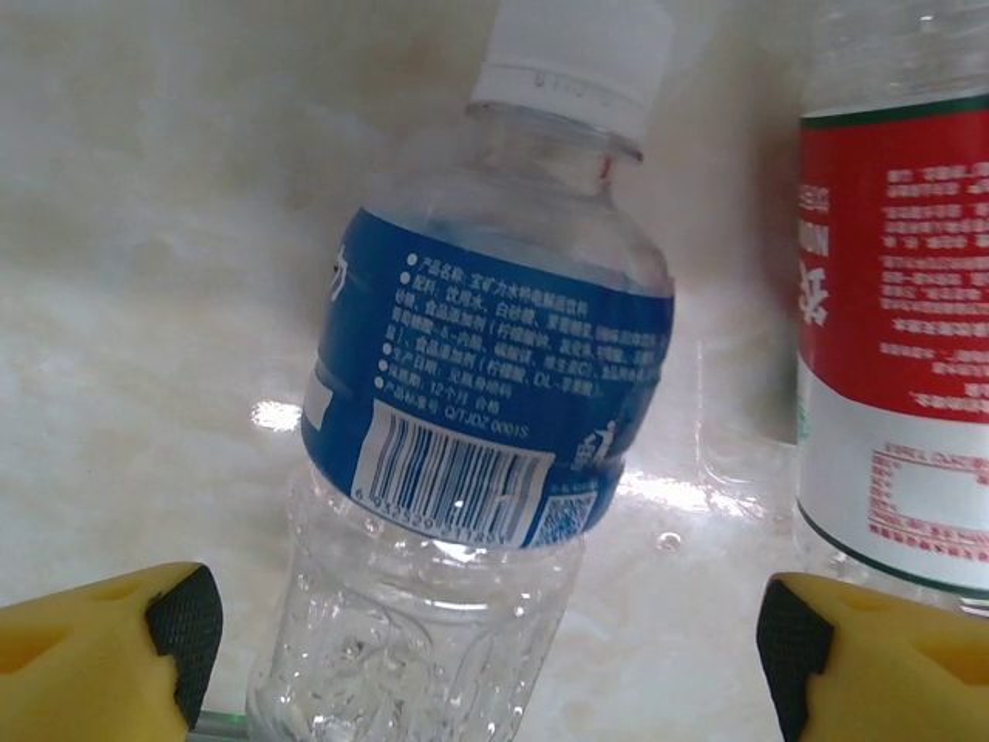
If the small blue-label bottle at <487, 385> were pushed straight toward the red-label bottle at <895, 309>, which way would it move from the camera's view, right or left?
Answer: right
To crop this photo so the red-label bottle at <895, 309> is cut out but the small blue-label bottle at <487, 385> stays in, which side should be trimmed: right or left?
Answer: right
